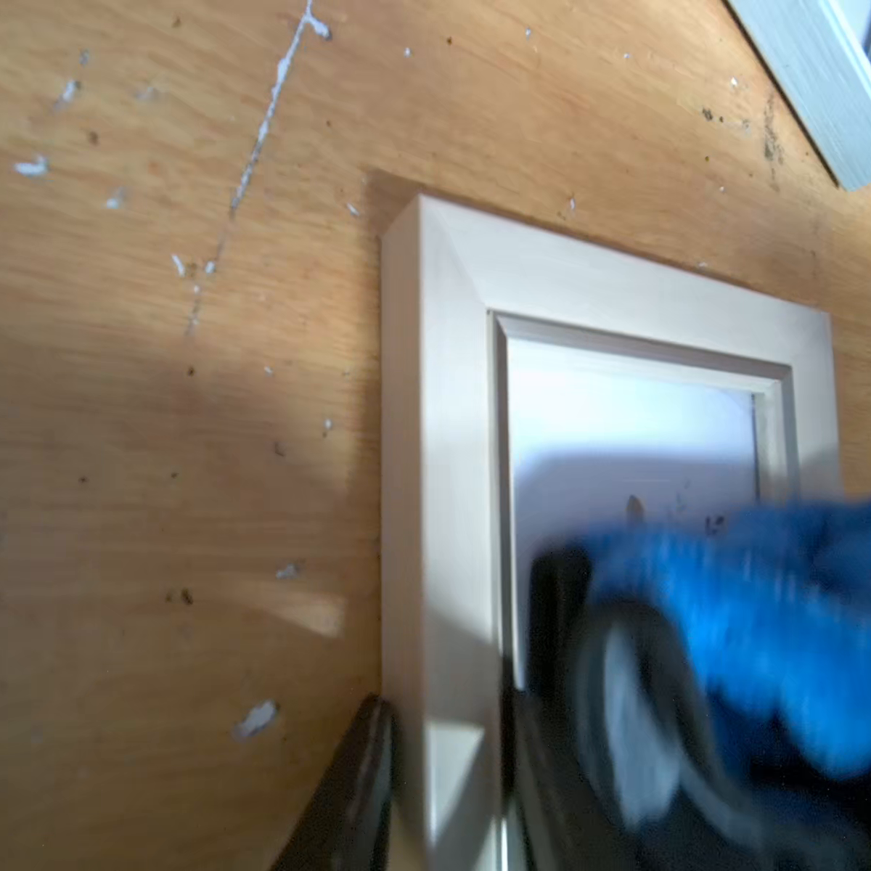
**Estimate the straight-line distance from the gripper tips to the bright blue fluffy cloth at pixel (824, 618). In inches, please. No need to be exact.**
3 inches from the fingertips.

